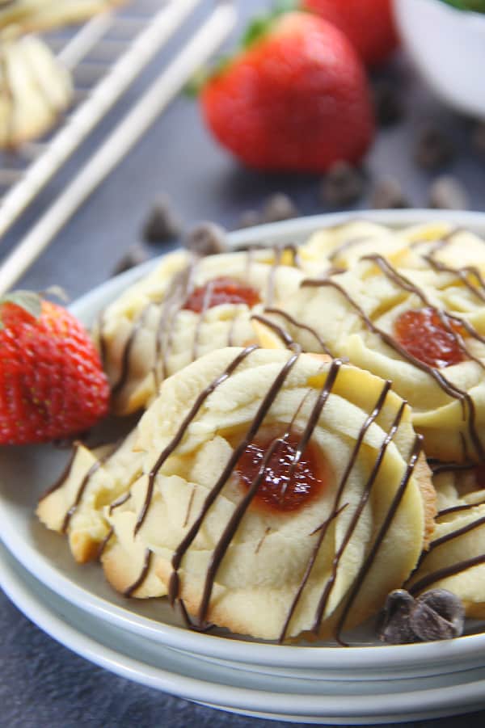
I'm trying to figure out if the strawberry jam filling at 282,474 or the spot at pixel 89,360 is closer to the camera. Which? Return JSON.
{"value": "strawberry jam filling at 282,474"}
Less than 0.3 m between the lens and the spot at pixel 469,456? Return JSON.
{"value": true}
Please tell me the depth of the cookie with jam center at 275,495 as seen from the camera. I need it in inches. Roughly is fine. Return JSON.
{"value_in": 9}
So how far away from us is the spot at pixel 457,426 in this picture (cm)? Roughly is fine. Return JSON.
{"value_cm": 23}
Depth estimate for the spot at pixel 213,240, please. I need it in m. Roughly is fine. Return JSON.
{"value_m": 0.31}
